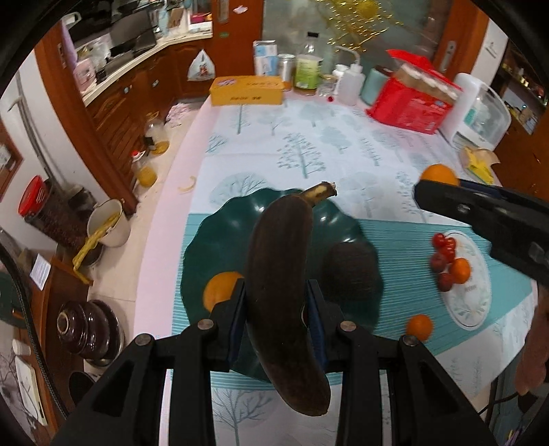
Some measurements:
1. Find the depth of the spot at pixel (159, 131). I need it in centimetres. Roughly is fine. Don't use digits.
one hundred twenty-six centimetres
2. Find the depth of the spot at pixel (432, 172). I need it in centimetres. Roughly is fine. Don't use digits.
ten centimetres
3. Find the depth of the spot at pixel (291, 136). I need it in centimetres. Roughly is fine. Don't use digits.
thirty-nine centimetres
4. Find the depth of the spot at pixel (421, 335). I need it in centimetres. Roughly is fine. Don't use digits.
nineteen centimetres
